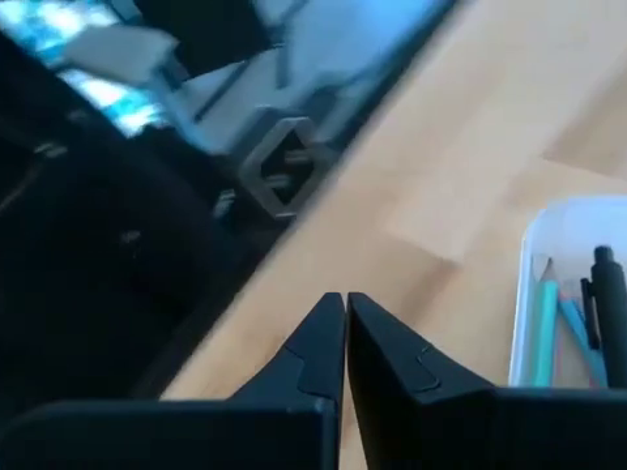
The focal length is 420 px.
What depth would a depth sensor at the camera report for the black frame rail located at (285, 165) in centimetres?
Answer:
22.9
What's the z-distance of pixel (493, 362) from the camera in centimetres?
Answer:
17.3
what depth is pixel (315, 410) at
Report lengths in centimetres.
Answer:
3.5
